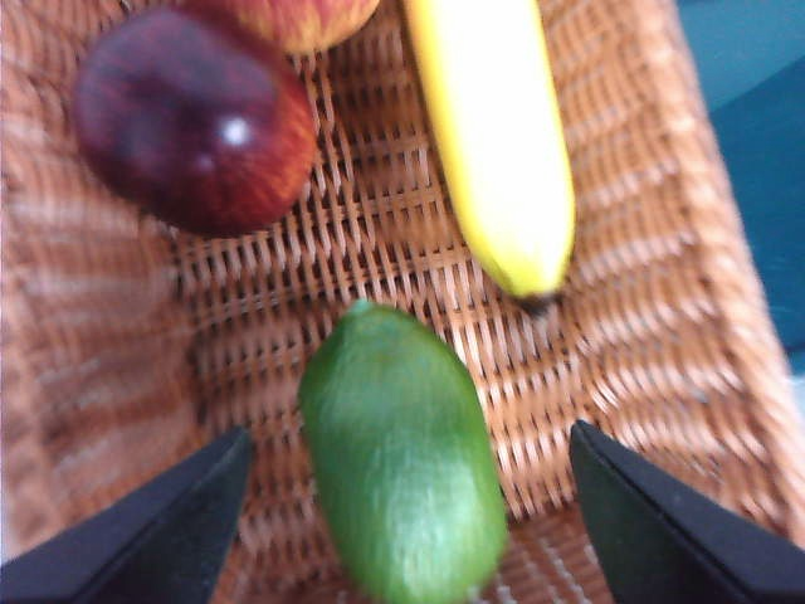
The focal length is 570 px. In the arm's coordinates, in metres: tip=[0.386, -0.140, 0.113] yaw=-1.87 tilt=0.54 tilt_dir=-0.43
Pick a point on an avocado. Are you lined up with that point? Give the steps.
Avocado: pixel (401, 458)
Going straight down, the gripper lands at: (409, 434)
Error right in the image ≈ -0.002 m
Error up in the image ≈ -0.006 m
Image right, in the arm's axes = (cos(yaw), sin(yaw)) = (cos(-1.87), sin(-1.87)) = (-0.295, -0.956)
Image up, in the arm's axes = (-sin(yaw), cos(yaw)) = (0.956, -0.295)
Move = error right · image right + error up · image up = -0.002 · (-0.295, -0.956) + (-0.006) · (0.956, -0.295) = (-0.005, 0.004) m
New position = tip + move = (0.386, -0.140) + (-0.005, 0.004) = (0.381, -0.136) m
Distance to move = √((-0.005)² + 0.004²) = 0.006 m
Lined up (within 0.02 m)? 0.006 < 0.02, so yes
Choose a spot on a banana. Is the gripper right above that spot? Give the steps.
Banana: pixel (494, 140)
Going straight down, the gripper lands at: (409, 434)
Error right in the image ≈ 0.028 m
Error up in the image ≈ 0.088 m
Image right, in the arm's axes = (cos(yaw), sin(yaw)) = (cos(-1.87), sin(-1.87)) = (-0.295, -0.956)
Image up, in the arm's axes = (-sin(yaw), cos(yaw)) = (0.956, -0.295)
Move = error right · image right + error up · image up = 0.028 · (-0.295, -0.956) + 0.088 · (0.956, -0.295) = (0.076, -0.053) m
New position = tip + move = (0.386, -0.140) + (0.076, -0.053) = (0.462, -0.193) m
Distance to move = √(0.076² + (-0.053)²) = 0.093 m
Lined up (within 0.02 m)? 0.093 ≥ 0.02, so no
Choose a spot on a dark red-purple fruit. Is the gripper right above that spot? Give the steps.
Dark red-purple fruit: pixel (193, 120)
Going straight down, the gripper lands at: (409, 434)
Error right in the image ≈ -0.056 m
Error up in the image ≈ 0.080 m
Image right, in the arm's axes = (cos(yaw), sin(yaw)) = (cos(-1.87), sin(-1.87)) = (-0.295, -0.956)
Image up, in the arm's axes = (-sin(yaw), cos(yaw)) = (0.956, -0.295)
Move = error right · image right + error up · image up = -0.056 · (-0.295, -0.956) + 0.080 · (0.956, -0.295) = (0.093, 0.030) m
New position = tip + move = (0.386, -0.140) + (0.093, 0.030) = (0.479, -0.110) m
Distance to move = √(0.093² + 0.030²) = 0.098 m
Lined up (within 0.02 m)? 0.098 ≥ 0.02, so no
